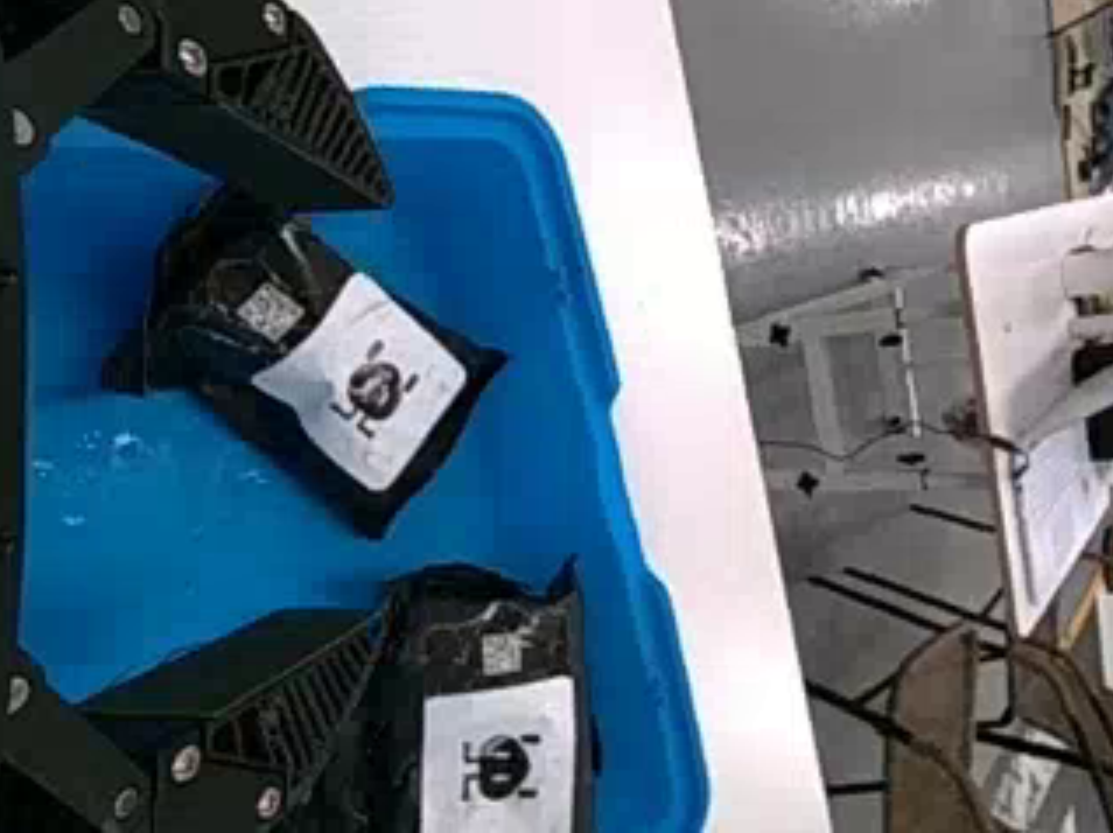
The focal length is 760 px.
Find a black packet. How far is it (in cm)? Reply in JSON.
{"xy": [344, 383], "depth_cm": 23.9}
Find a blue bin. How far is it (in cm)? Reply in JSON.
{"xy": [183, 544], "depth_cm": 25.4}
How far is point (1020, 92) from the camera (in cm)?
358.4
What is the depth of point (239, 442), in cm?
26.8
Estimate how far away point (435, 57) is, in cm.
34.0
